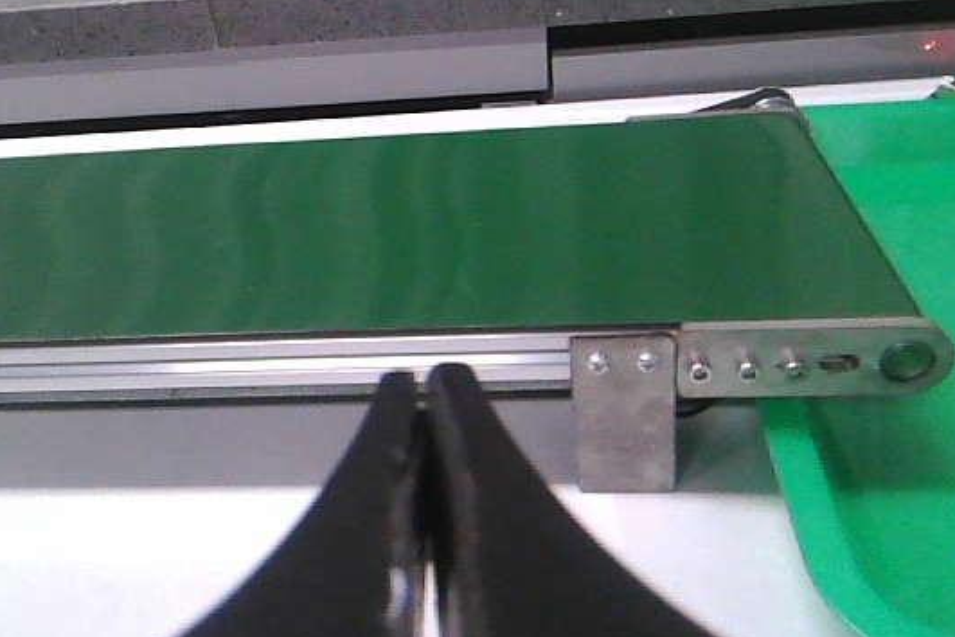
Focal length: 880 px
- Is the tool tip left of the green tray at [889, 483]? Reply YES or NO.
- YES.
- What forward advance puts the fingertips level with the green tray at [889, 483], in millimeters?
- 153 millimeters.
- Give the up/down error between the gripper's forward axis and the green tray at [889, 483], measured in the wrist camera view. Report lengths in millimeters.
- Down by 127 millimeters.
